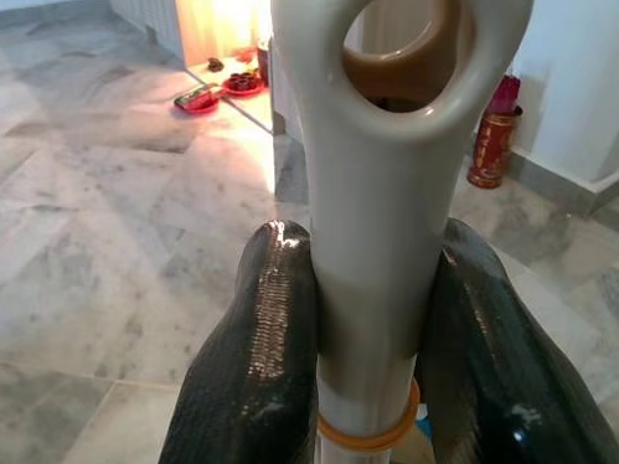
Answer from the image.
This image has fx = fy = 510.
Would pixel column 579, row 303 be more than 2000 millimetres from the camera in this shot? nope
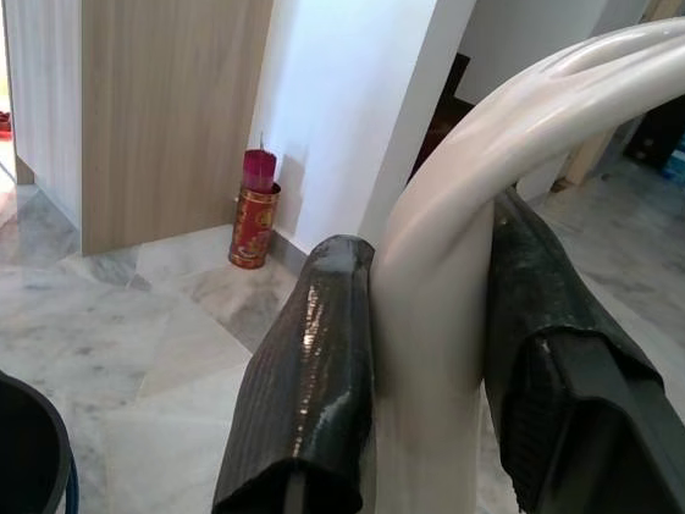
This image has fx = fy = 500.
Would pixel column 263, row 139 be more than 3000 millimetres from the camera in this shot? nope
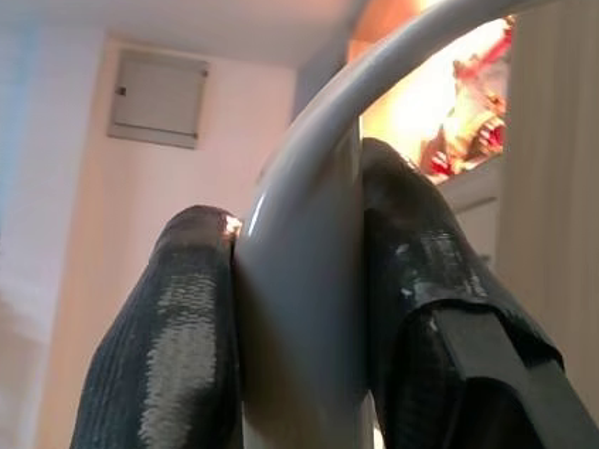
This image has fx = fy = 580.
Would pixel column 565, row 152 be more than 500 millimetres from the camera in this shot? yep
